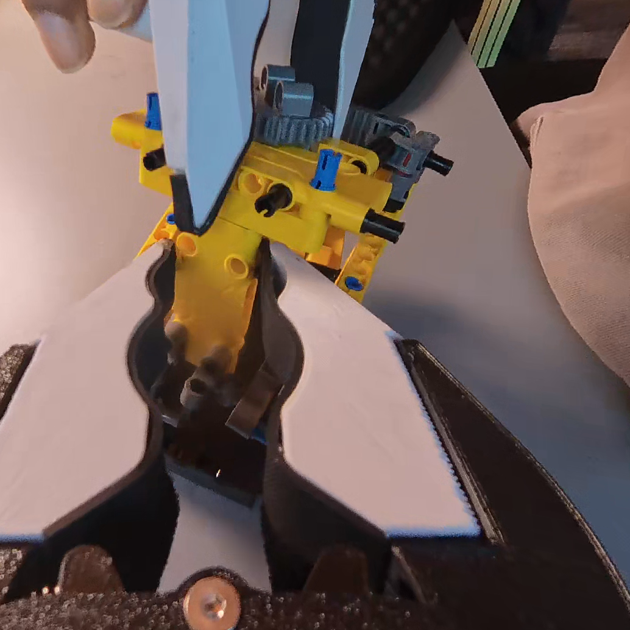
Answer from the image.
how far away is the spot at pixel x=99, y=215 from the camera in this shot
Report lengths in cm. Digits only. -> 25.6
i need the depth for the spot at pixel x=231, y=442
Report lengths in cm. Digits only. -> 15.2
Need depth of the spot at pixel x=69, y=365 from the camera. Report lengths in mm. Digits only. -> 83
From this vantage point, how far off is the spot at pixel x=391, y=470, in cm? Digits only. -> 7.5
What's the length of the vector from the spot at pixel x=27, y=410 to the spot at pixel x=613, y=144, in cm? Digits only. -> 25.1
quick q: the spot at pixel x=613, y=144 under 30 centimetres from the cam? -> Yep.
